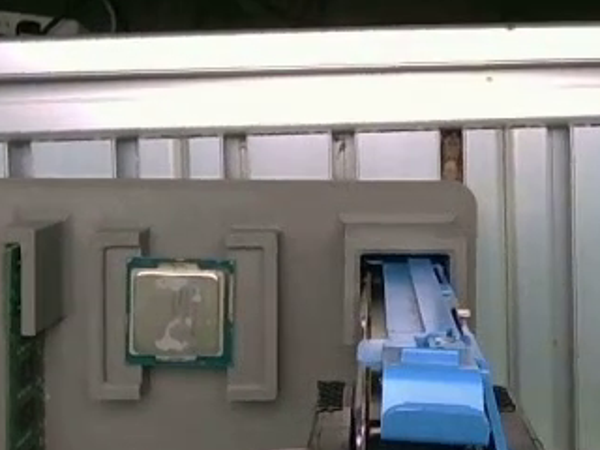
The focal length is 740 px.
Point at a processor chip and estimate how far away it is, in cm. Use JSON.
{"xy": [179, 297], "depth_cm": 25.4}
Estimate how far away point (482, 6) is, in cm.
111.0
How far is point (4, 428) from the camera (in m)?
0.265
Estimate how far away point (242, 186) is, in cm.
26.7
